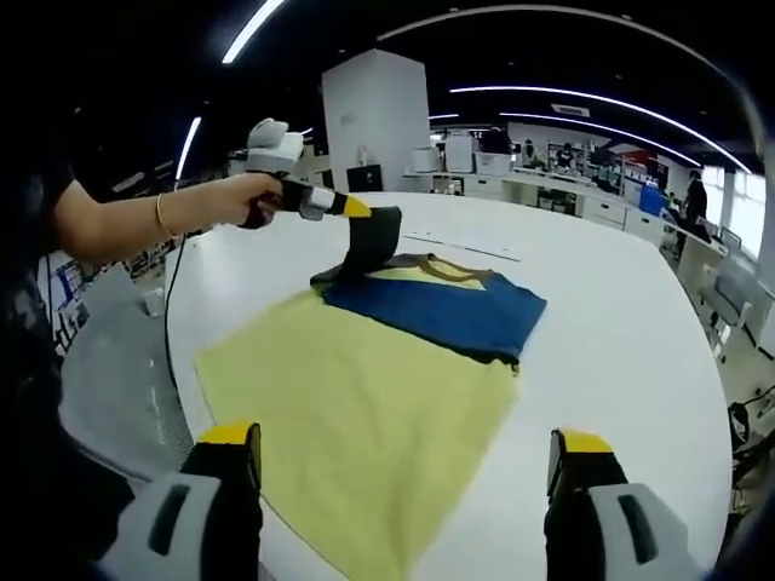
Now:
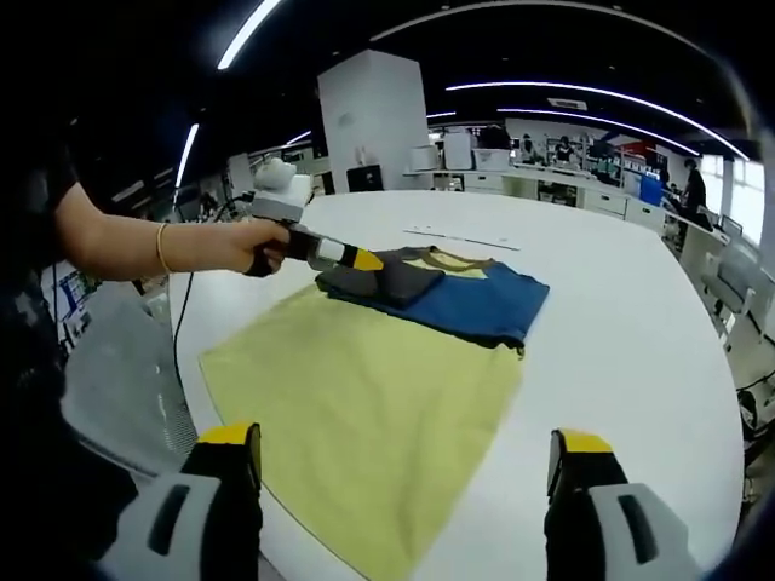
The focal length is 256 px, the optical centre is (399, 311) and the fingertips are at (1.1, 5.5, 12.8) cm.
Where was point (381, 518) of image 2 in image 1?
[372, 527]
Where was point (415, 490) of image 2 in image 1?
[407, 503]
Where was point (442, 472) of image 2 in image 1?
[434, 486]
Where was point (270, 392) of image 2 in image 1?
[266, 397]
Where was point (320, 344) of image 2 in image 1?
[315, 351]
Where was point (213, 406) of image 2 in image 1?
[208, 410]
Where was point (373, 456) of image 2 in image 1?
[366, 467]
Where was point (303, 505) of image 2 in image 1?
[295, 511]
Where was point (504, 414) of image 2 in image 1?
[496, 432]
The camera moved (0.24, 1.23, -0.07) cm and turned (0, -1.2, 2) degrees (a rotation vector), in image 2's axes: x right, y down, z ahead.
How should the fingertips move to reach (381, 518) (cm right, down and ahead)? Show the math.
Same point in image 1: (372, 527)
Lens distortion: too large to triangulate
Depth by eye ≈ 13.0 cm
Right of the camera ≈ -1.2 cm
Down from the camera ≈ 13.9 cm
Offset = (right, down, depth) - fingertips = (-1.2, 13.9, 13.0) - (1.1, 5.5, 12.8) = (-2.3, 8.4, 0.2) cm
Would the fingertips close on that exact spot? no
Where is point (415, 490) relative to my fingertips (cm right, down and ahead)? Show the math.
Same point in image 1: (407, 503)
Lens distortion: too large to triangulate
Depth by eye ≈ 14.6 cm
Right of the camera ≈ 1.1 cm
Down from the camera ≈ 12.4 cm
Offset = (right, down, depth) - fingertips = (1.1, 12.4, 14.6) - (1.1, 5.5, 12.8) = (0.0, 6.9, 1.8) cm
Would the fingertips close on that exact spot? no
